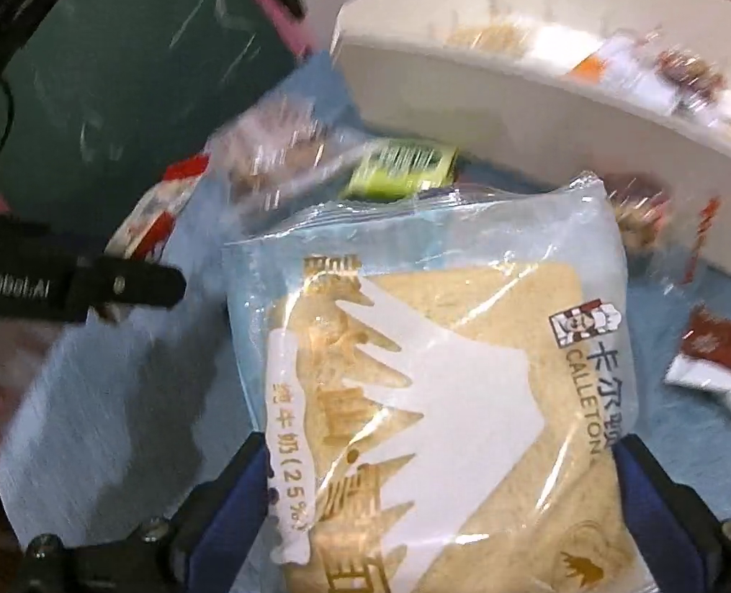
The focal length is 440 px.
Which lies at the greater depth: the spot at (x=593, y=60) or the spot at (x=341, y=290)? The spot at (x=593, y=60)
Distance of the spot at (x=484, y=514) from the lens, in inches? About 3.7 in
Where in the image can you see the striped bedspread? I can't answer that: there isn't a striped bedspread in the photo.
